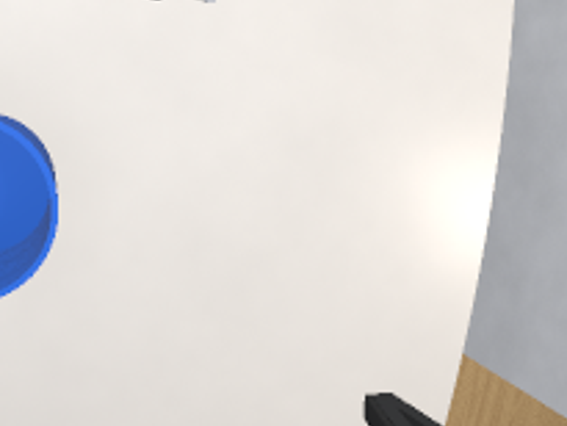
Looking through the camera, the spot at (540, 106) is about 65.0 centimeters away.
The spot at (399, 189) is at a depth of 43.0 centimeters.
In camera coordinates, the spot at (277, 333) has a depth of 41.6 centimeters.
The spot at (347, 369) is at a depth of 43.8 centimeters.
The spot at (466, 20) sits 42.9 centimeters from the camera.
